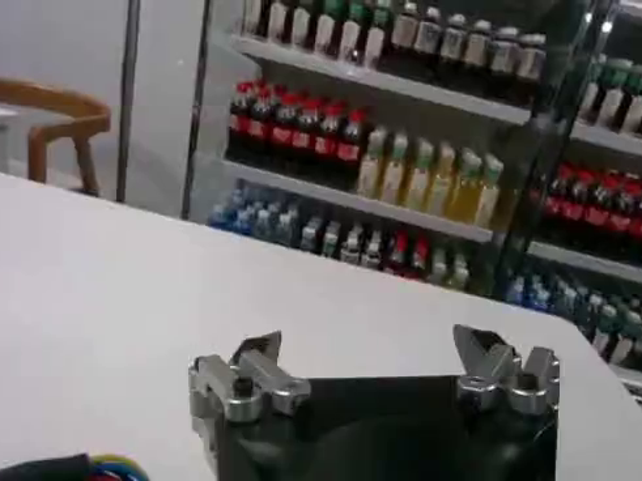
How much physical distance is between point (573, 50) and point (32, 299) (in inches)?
46.37

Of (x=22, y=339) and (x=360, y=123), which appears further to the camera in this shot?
(x=360, y=123)

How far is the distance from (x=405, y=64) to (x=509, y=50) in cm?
28.9

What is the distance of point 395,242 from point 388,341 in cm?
96.6

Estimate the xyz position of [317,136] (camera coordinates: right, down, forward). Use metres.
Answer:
(-0.009, -0.311, 1.314)

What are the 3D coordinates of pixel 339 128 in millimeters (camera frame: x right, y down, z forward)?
(58, -336, 1315)

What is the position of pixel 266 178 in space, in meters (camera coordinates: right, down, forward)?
(-0.163, -0.187, 1.337)

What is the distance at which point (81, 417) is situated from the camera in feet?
0.946

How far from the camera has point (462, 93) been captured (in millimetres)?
1241

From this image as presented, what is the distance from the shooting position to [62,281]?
0.436 metres

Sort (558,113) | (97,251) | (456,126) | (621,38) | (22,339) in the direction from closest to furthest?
(22,339)
(97,251)
(558,113)
(621,38)
(456,126)

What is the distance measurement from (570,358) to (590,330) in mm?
1009

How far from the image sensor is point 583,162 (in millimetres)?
1428

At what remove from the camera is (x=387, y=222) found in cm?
152.3

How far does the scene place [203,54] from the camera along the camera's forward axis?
3.920 ft

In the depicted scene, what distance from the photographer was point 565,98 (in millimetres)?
1047

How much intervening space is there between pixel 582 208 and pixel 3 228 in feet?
4.398

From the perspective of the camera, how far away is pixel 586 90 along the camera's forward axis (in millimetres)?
1045

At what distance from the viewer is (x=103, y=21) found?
1926mm

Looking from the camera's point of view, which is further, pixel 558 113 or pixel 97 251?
pixel 558 113

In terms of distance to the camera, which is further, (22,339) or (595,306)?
(595,306)

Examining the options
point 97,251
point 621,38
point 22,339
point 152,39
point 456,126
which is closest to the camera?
point 22,339

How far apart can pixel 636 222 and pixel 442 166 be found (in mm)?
603
